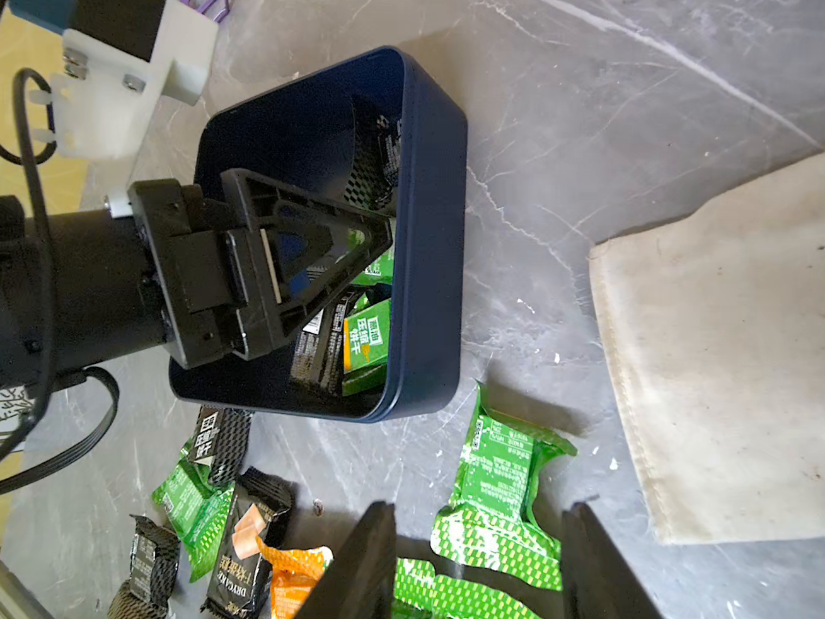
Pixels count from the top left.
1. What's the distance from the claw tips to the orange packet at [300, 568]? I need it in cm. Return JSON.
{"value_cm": 22.0}
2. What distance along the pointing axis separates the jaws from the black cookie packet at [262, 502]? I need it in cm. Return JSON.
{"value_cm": 13.1}
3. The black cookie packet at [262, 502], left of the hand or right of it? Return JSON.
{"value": "left"}
